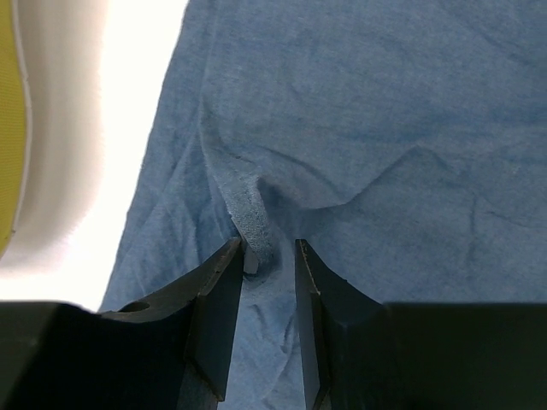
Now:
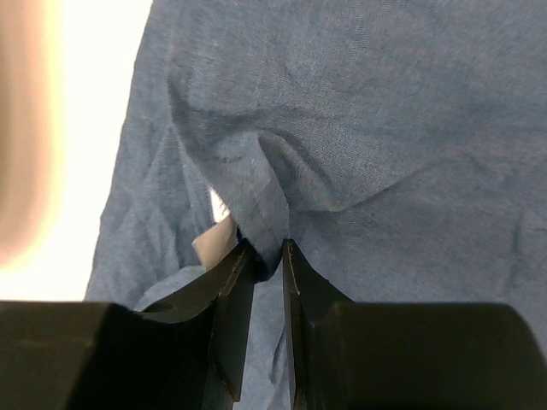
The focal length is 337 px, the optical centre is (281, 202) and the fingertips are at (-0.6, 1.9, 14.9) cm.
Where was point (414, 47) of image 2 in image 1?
[389, 72]
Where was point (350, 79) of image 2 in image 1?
[341, 96]
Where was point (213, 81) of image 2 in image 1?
[238, 95]
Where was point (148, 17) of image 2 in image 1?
[176, 45]
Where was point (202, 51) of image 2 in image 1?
[230, 73]
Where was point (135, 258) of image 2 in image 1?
[160, 246]
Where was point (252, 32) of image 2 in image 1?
[267, 59]
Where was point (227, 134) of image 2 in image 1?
[248, 138]
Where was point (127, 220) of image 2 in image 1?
[155, 213]
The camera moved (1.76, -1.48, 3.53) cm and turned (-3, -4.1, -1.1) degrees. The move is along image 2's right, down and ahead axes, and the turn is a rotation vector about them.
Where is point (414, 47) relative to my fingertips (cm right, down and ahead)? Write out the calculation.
Same point in image 1: (389, 72)
Lens distortion: small
Corrected for the turn = (389, 72) rotated by (3, 4.1, 1.1) degrees = (422, 50)
Parallax in x = 422 − 414 = 8 px, too small to triangulate
Estimated depth ≈ 14.0 cm
Right of the camera = (x − centre x) × depth ÷ focal length = (414 − 281) × 14.0 ÷ 337 = 5.5 cm
Down from the camera = (y − centre y) × depth ÷ focal length = (47 − 202) × 14.0 ÷ 337 = -6.4 cm
Offset = (right, down, depth) − fingertips = (5.5, -6.4, 14.0) − (-0.6, 1.9, 14.9) = (6.1, -8.3, -0.9) cm
Between the fingers? no
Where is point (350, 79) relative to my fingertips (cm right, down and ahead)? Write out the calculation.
Same point in image 1: (341, 96)
Lens distortion: small
Corrected for the turn = (341, 96) rotated by (3, 4.1, 1.1) degrees = (370, 76)
Parallax in x = 370 − 350 = 20 px
Pixels from centre = 370 − 281 = 89 px
Depth = (focal length × move right − pixels from centre × move ahead) ÷ parallax = (337 × 1.76 − 89 × 3.53) ÷ 20 = (593.12 − 314.17) ÷ 20 = 278.95 ÷ 20 = 13.9 cm
Right of the camera = (x − centre x) × depth ÷ focal length = (350 − 281) × 13.9 ÷ 337 = 2.8 cm
Down from the camera = (y − centre y) × depth ÷ focal length = (79 − 202) × 13.9 ÷ 337 = -5.1 cm
Offset = (right, down, depth) − fingertips = (2.8, -5.1, 13.9) − (-0.6, 1.9, 14.9) = (3.4, -7.0, -1.0) cm
Between the fingers? no
